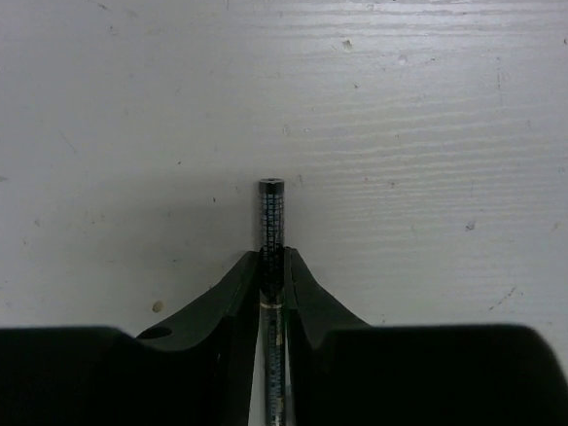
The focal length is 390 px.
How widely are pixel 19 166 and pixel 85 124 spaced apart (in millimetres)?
32

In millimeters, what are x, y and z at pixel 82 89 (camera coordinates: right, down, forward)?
(-74, -45, 140)

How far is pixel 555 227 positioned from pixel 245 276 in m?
0.121

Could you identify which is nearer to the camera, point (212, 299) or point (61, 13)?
point (212, 299)

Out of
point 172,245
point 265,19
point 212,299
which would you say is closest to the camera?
point 212,299

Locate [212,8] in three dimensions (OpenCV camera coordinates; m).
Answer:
(-0.025, -0.071, 0.132)

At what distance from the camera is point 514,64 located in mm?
133

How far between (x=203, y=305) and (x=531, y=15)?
0.143 metres

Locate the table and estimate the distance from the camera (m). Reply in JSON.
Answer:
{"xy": [410, 88], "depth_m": 0.136}

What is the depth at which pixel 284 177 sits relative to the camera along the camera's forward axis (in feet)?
0.476

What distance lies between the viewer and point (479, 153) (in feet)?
0.461

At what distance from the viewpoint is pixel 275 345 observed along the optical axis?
15.4cm

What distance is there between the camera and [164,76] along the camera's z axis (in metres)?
0.138

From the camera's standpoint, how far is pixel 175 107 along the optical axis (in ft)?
0.461

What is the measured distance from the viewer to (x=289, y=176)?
5.71 inches

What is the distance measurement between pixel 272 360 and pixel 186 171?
0.082 meters

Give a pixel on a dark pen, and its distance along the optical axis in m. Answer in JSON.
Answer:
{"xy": [271, 215], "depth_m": 0.145}

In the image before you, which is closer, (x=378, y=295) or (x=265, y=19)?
(x=265, y=19)

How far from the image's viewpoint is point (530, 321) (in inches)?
6.10
